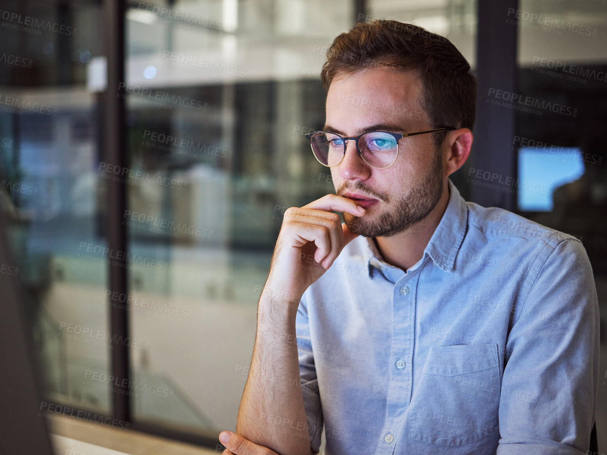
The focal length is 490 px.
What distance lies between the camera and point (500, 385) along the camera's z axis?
120cm

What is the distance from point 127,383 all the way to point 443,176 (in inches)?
91.2

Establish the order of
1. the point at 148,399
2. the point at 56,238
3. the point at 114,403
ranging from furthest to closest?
1. the point at 56,238
2. the point at 148,399
3. the point at 114,403

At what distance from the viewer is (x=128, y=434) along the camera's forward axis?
2.82m

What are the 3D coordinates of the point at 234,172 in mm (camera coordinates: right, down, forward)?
(-499, -395, 3550)

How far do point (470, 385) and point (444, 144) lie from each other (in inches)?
26.4

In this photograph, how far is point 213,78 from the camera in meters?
3.55

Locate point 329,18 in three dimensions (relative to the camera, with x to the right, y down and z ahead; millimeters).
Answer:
(174, -1378, 3219)

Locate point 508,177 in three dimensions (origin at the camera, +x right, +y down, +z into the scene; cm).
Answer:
(80, -20, 190)

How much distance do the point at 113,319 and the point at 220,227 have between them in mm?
1068

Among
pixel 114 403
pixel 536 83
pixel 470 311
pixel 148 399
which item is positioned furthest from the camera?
pixel 148 399

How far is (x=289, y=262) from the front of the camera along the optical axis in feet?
4.30

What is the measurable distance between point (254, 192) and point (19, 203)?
2.07m

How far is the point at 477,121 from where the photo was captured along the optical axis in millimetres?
1922

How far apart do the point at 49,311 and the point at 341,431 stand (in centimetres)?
354

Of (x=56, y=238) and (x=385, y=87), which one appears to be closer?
(x=385, y=87)

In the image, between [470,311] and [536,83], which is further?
[536,83]

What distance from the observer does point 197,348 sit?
369cm

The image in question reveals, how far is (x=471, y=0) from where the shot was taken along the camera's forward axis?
2.56 m

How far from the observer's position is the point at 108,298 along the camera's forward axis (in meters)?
2.82

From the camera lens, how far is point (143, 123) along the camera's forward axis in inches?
144

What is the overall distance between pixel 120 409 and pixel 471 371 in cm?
236
